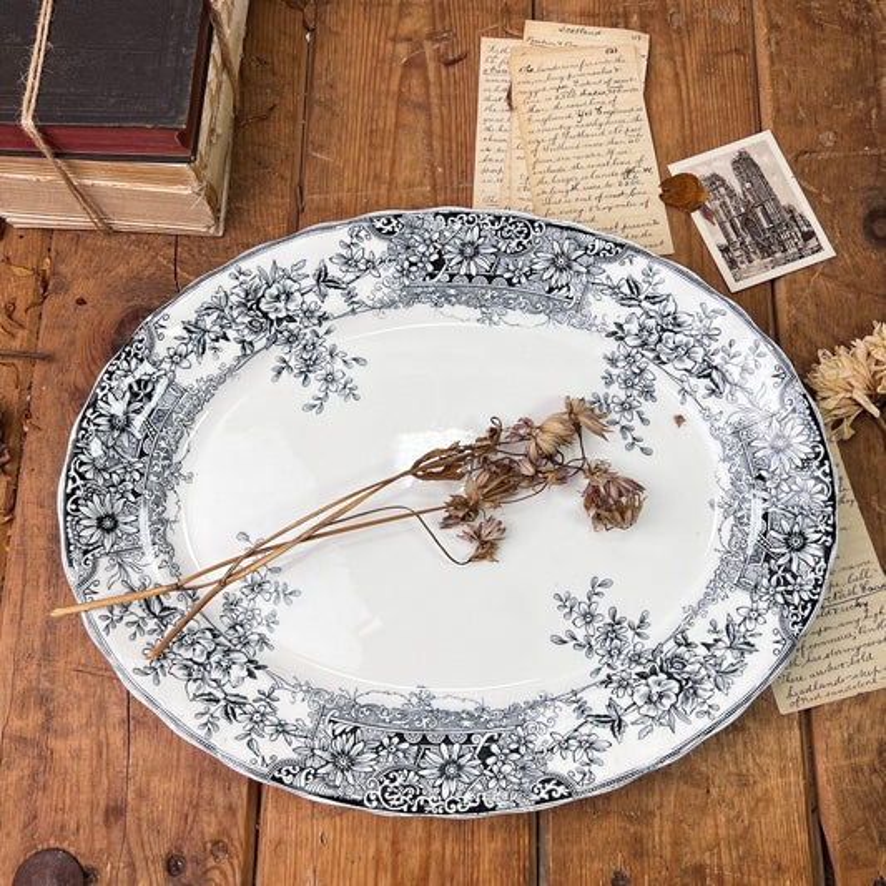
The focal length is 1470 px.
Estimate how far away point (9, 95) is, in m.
0.728
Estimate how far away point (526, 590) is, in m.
0.763
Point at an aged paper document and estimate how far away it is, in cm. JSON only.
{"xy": [589, 140], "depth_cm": 82.3}
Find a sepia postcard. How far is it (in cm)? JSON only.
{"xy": [755, 211], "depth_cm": 81.7}
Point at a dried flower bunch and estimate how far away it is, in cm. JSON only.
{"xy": [467, 507], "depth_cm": 75.2}
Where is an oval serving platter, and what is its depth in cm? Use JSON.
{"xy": [391, 602], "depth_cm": 76.2}
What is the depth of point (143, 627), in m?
0.748
